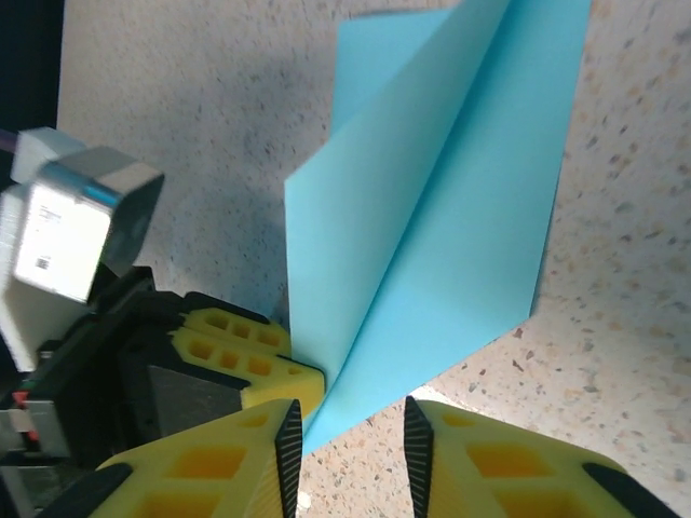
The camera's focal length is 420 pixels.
Input: Let me know the depth of the paper near (432, 217).
Output: 6.0 in
Input: How far away from the viewer does the surface at (132, 128) sit?
Output: 14.2 in
Input: What's the length of the vector from the paper near (432, 217) to the surface at (477, 317)?
Output: 1.5 in
Input: Distance of the surface at (436, 198) from the lens?
Output: 5.9 in
